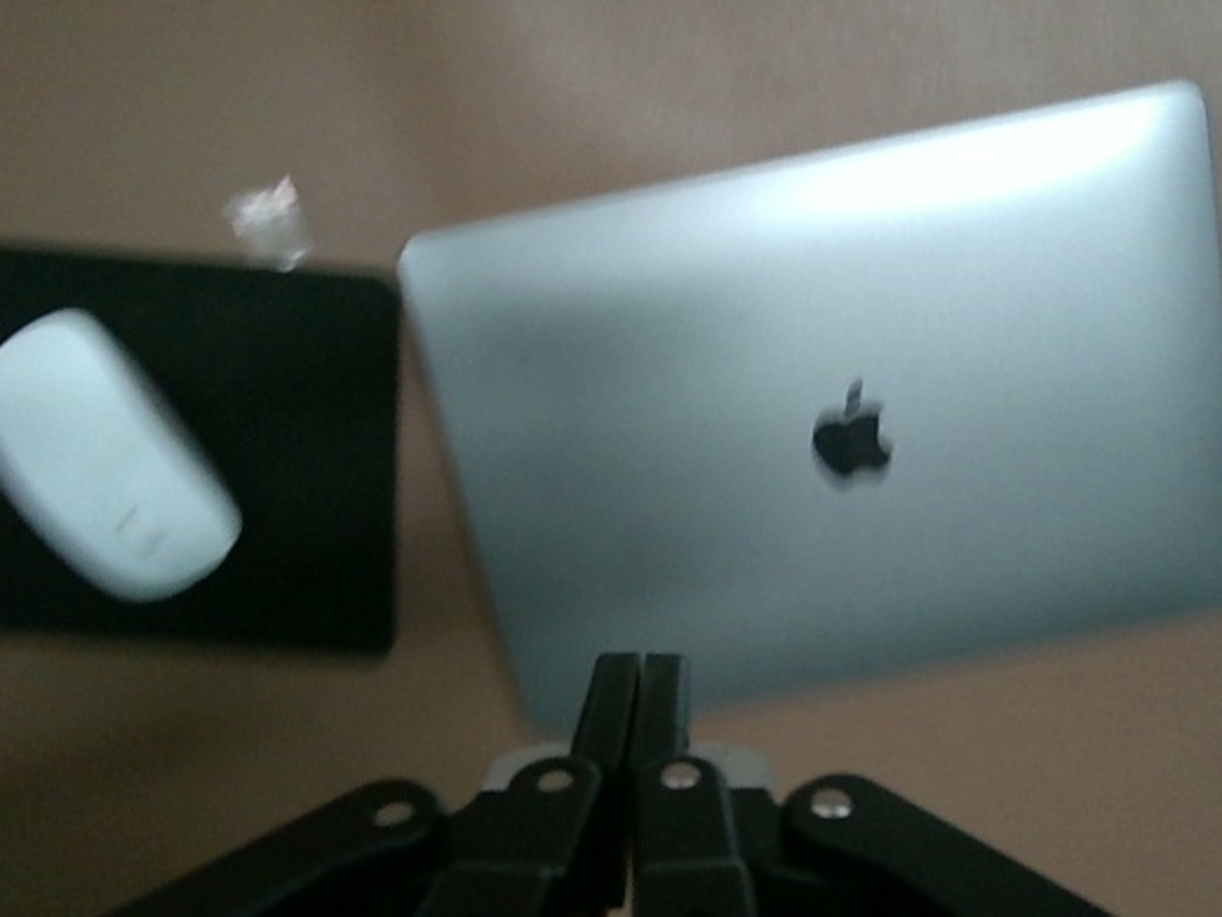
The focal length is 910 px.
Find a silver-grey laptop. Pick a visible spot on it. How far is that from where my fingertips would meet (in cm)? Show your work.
Where the fingertips would meet: pixel (643, 707), depth ~ 16.4 cm
Silver-grey laptop: pixel (863, 410), depth ~ 35.2 cm
Forward = object depth - fingertip depth = 35.2 - 16.4 = 18.8 cm
Right of the fingertips ~ 7.3 cm
Down from the fingertips ~ -4.4 cm
Straight-line distance = sqrt(forward**2 + right**2 + down**2) = sqrt(18.8**2 + 7.3**2 + (-4.4)**2) = 20.6 cm
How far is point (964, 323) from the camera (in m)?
0.347
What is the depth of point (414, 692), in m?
0.378
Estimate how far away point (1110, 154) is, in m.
0.338
